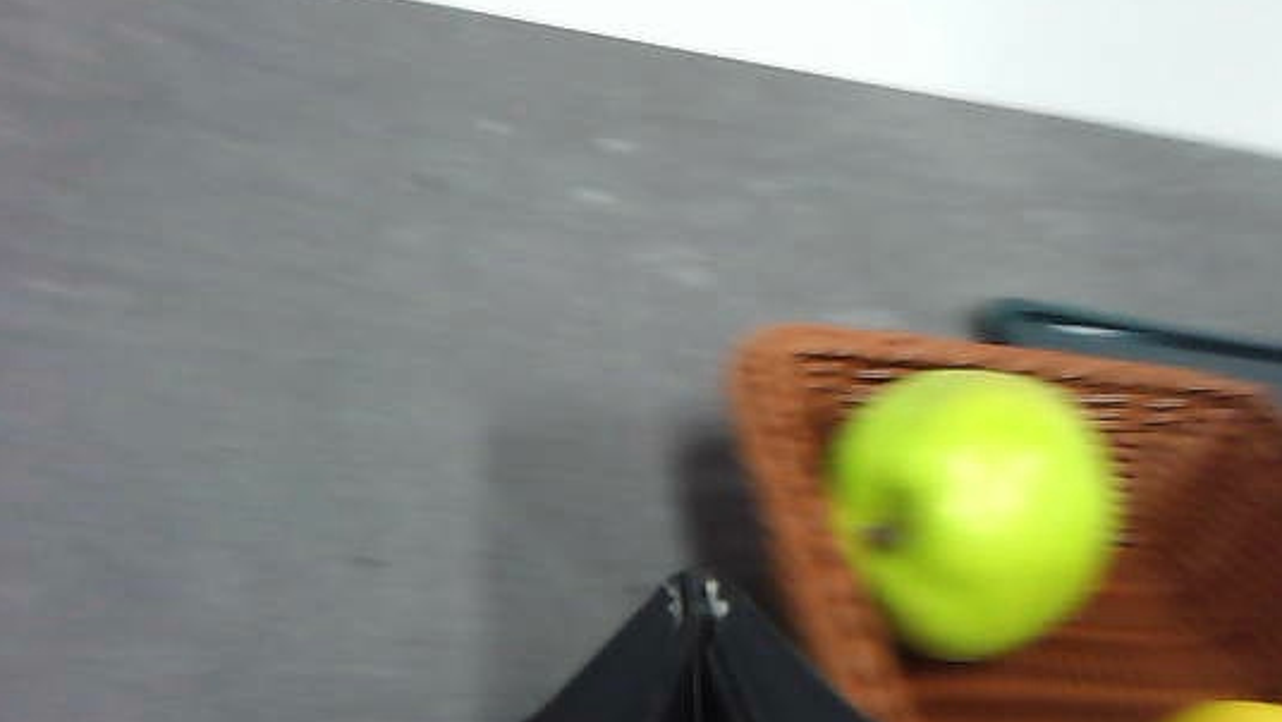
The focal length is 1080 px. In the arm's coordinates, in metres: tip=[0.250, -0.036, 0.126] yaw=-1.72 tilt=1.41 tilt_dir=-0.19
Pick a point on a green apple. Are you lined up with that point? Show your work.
Green apple: at (972, 508)
Going straight down, the gripper lands: below the image
Error right in the image ≈ 0.077 m
Error up in the image ≈ 0.102 m
Image right, in the arm's axes = (cos(yaw), sin(yaw)) = (cos(-1.72), sin(-1.72)) = (-0.149, -0.989)
Image up, in the arm's axes = (-sin(yaw), cos(yaw)) = (0.989, -0.149)
Move = error right × image right + error up × image up = 0.077 × (-0.149, -0.989) + 0.102 × (0.989, -0.149) = (0.089, -0.091) m
Goal = tip + move = (0.250, -0.036) + (0.089, -0.091) = (0.339, -0.127) m
Distance to move = √(0.089² + (-0.091)²) = 0.127 m
Lined up (within 0.02 m)? 0.127 ≥ 0.02, so no
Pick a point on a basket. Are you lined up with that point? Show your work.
Basket: at (1254, 558)
Going straight down, the gripper lands: below the image
Error right in the image ≈ 0.195 m
Error up in the image ≈ 0.161 m
Image right, in the arm's axes = (cos(yaw), sin(yaw)) = (cos(-1.72), sin(-1.72)) = (-0.149, -0.989)
Image up, in the arm's axes = (-sin(yaw), cos(yaw)) = (0.989, -0.149)
Move = error right × image right + error up × image up = 0.195 × (-0.149, -0.989) + 0.161 × (0.989, -0.149) = (0.130, -0.217) m
Goal = tip + move = (0.250, -0.036) + (0.130, -0.217) = (0.380, -0.253) m
Distance to move = √(0.130² + (-0.217)²) = 0.253 m
Lined up (within 0.02 m)? 0.253 ≥ 0.02, so no
